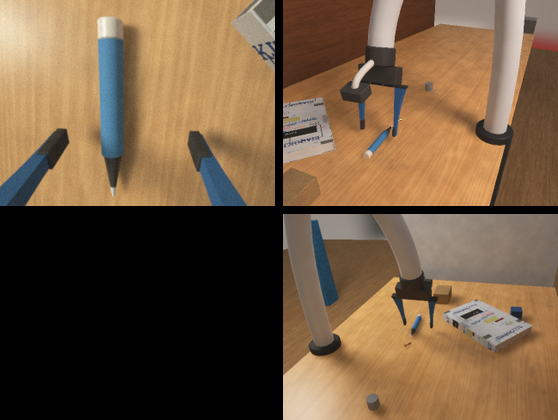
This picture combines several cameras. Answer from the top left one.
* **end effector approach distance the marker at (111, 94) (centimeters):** 0.8
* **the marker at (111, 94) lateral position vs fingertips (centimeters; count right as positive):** -1.1
